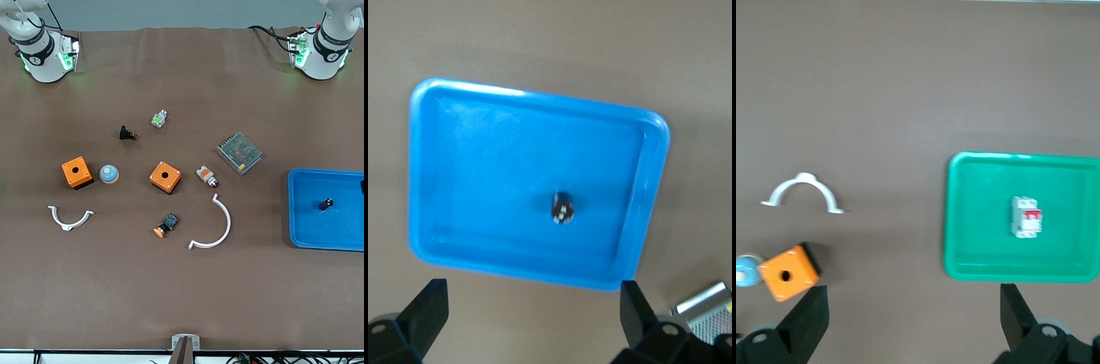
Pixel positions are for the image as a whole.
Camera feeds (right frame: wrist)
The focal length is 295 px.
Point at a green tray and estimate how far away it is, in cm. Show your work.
Pixel: (977, 227)
Endpoints: (1023, 282), (1028, 154)
Size in the image = √((1028 - 1023)² + (282 - 154)²) = 128 px
Physical size ≈ 26.4 cm
Depth = focal length × physical size / size in the image = 295 × 26.4 / 128 = 60.8 cm
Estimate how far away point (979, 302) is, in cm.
63.1
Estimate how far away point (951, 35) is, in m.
0.588
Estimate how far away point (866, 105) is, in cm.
58.9
